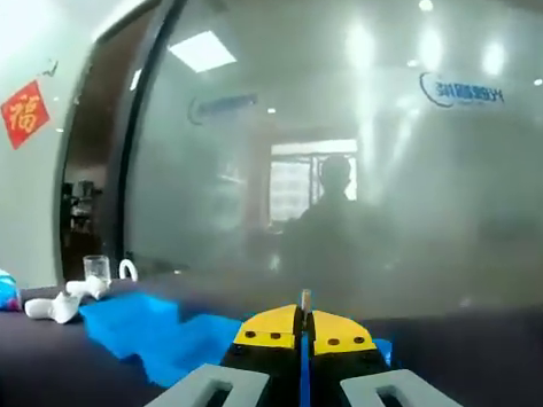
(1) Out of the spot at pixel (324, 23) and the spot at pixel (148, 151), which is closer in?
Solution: The spot at pixel (324, 23)
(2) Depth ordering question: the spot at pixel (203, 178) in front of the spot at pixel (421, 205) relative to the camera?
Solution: No
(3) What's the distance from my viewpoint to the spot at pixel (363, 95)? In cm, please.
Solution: 49.6 centimeters
